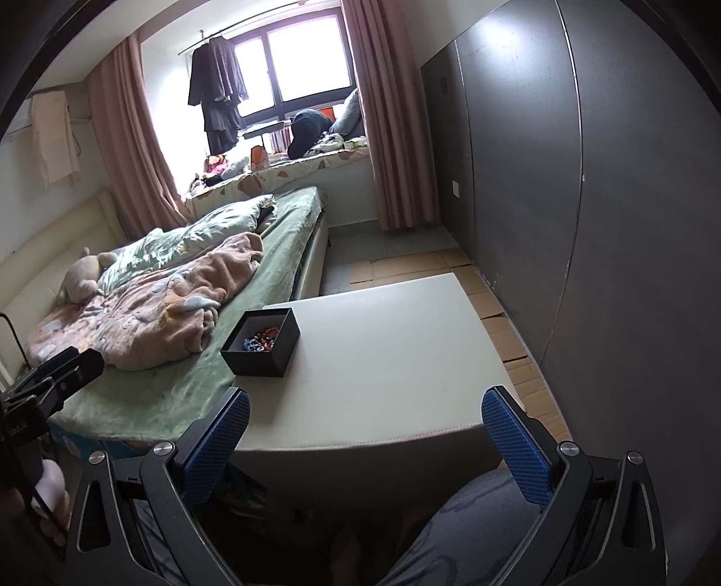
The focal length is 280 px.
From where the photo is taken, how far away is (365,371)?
0.42 m

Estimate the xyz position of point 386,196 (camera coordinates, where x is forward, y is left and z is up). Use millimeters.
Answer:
(1722, -145, 749)

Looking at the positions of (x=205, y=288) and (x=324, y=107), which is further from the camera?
(x=324, y=107)

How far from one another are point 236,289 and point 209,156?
242.6 centimetres

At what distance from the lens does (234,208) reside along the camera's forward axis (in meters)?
1.12

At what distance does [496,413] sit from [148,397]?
624 millimetres

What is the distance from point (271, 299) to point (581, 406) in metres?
0.91

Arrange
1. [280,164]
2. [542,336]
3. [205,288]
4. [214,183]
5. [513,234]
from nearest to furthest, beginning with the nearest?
[205,288] → [542,336] → [513,234] → [280,164] → [214,183]

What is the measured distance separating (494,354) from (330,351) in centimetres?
26.7

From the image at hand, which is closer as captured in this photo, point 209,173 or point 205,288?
point 205,288

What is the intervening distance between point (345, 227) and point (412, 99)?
3.459 ft

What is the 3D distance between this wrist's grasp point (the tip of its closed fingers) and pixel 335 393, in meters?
0.28

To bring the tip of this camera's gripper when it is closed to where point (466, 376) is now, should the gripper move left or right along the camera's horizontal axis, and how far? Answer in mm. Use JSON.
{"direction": "right", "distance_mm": 142}

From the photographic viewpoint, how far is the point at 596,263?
1.541 ft

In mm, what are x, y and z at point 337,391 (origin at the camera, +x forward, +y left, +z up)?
(394, 40, -118)

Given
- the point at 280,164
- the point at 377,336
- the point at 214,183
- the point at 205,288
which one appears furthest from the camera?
the point at 214,183

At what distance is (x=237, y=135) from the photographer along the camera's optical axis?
76.81 inches

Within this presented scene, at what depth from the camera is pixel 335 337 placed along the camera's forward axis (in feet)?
1.62

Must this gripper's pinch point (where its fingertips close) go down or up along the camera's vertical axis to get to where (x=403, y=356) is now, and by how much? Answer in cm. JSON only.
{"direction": "down", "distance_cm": 3.4}

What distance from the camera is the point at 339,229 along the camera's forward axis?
79.21 inches

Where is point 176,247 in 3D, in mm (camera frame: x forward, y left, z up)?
(1013, 839, 283)

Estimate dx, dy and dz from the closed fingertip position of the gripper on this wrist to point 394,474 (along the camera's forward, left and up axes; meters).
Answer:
(0.240, -0.044, -0.213)

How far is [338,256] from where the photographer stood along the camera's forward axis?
1.79 metres

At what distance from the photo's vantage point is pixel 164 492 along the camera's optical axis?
4.6 cm

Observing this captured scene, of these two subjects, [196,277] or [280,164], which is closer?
[196,277]

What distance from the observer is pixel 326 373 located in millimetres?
427

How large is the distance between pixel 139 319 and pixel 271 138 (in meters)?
2.37
